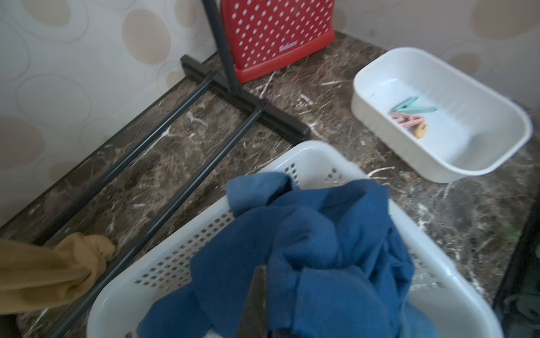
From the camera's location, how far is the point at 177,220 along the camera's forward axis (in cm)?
35.1

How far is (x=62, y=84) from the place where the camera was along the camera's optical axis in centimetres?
37.4

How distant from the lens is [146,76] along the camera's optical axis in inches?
18.71

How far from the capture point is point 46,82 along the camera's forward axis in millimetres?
356

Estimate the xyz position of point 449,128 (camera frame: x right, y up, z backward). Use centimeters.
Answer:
(34.7, 7.3, -36.1)

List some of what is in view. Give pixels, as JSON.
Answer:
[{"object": "blue cloth", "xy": [321, 234]}]

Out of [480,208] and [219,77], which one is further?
[219,77]

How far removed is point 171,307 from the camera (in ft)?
0.616

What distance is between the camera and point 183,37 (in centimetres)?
49.1

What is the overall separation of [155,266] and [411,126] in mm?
478

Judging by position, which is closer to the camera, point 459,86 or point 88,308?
point 88,308

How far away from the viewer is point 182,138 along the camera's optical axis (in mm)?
429

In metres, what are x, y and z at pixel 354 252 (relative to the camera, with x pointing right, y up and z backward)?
(0.077, -0.070, -0.168)

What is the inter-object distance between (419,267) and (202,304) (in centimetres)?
23.1

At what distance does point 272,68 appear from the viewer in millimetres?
456

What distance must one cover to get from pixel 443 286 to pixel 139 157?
0.534m

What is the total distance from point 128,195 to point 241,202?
0.291 m

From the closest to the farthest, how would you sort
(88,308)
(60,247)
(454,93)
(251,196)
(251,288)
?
(251,288), (251,196), (88,308), (60,247), (454,93)
